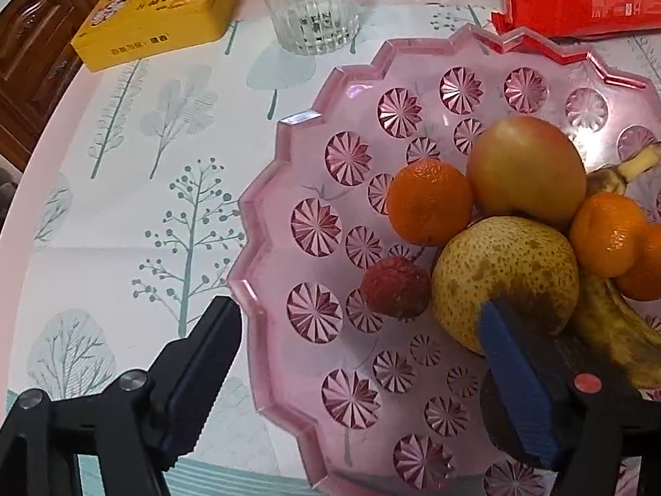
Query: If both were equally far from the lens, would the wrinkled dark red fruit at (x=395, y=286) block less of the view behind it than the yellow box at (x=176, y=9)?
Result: Yes
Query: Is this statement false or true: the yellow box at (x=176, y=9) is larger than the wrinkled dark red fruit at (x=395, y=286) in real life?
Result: True
